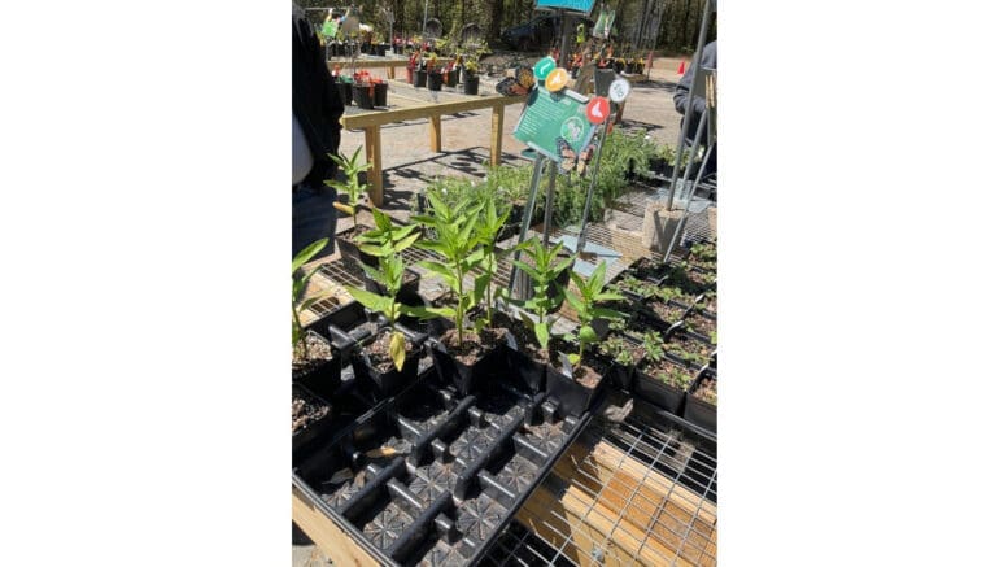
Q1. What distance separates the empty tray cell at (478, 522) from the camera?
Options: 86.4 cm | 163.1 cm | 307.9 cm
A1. 86.4 cm

